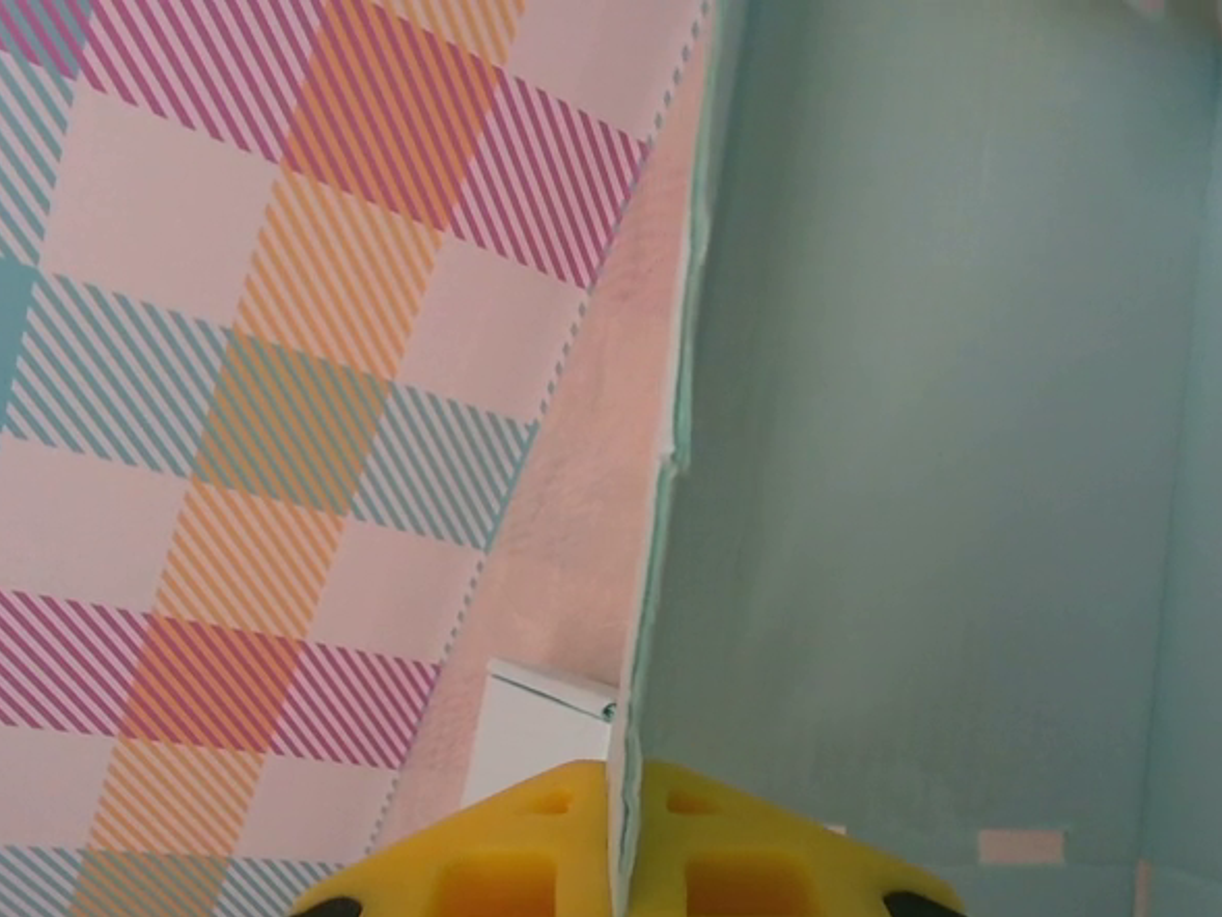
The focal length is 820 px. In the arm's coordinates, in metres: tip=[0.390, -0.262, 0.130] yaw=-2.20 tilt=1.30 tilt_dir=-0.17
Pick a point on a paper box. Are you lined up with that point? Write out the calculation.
Paper box: at (936, 415)
Going straight down, the gripper lands at: (1159, 880)
Gap right in the picture ≈ 0.025 m, ignoring height (the point only appears left of the landing spot because of the viewpoint)
Gap up in the picture ≈ 0.059 m
Picture right, in the arm's axes = (cos(yaw), sin(yaw)) = (cos(-2.20), sin(-2.20)) = (-0.589, -0.808)
Picture up, in the arm's axes = (-sin(yaw), cos(yaw)) = (0.808, -0.589)
Move = gap right × picture right + gap up × picture up = 0.025 × (-0.589, -0.808) + 0.059 × (0.808, -0.589) = (0.033, -0.055) m
Target = tip + move = (0.390, -0.262) + (0.033, -0.055) = (0.423, -0.317) m
Length of the move = √(0.033² + (-0.055)²) = 0.064 m
Lined up (within 0.02 m)? 0.064 ≥ 0.02, so no
